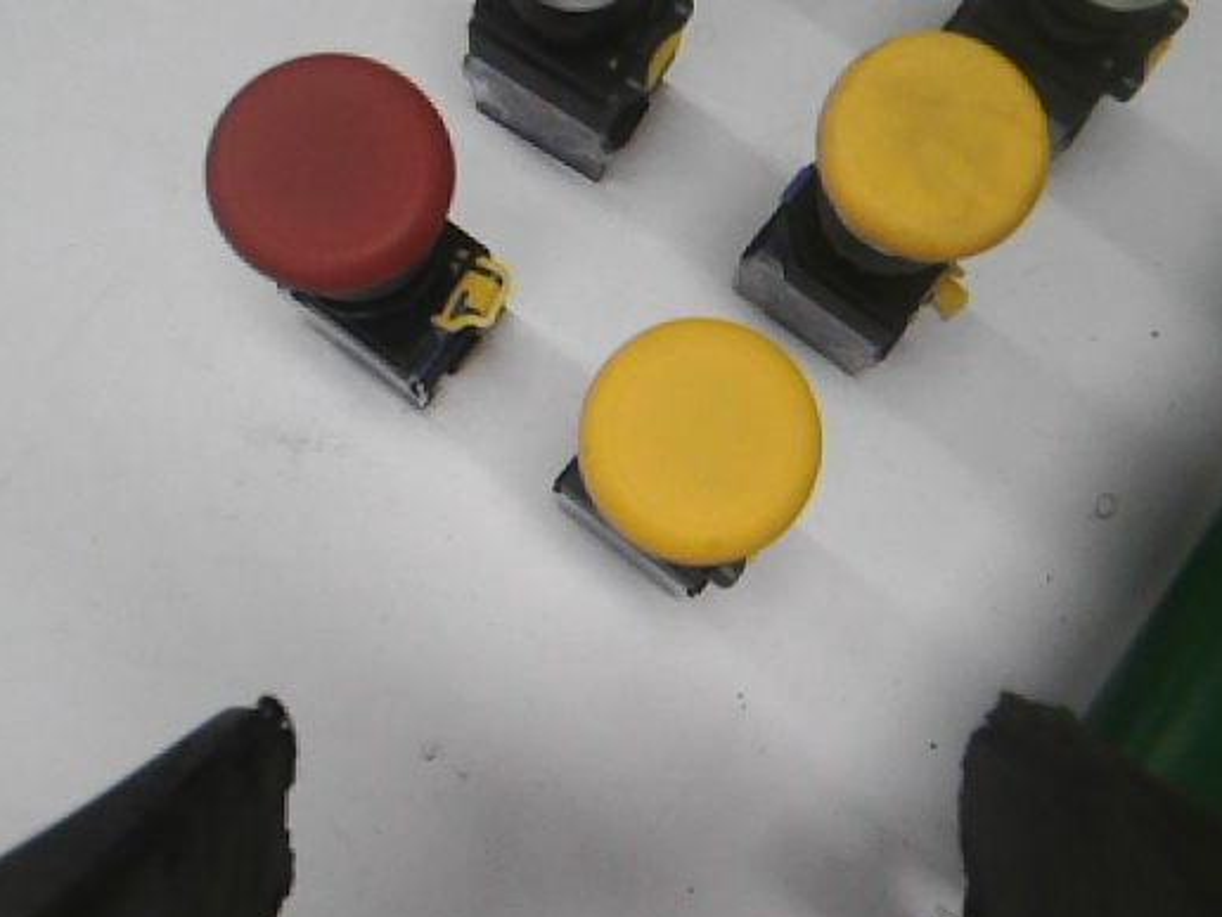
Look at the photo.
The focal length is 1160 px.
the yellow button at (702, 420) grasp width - 0.04 meters.
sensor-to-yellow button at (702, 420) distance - 0.18 meters.
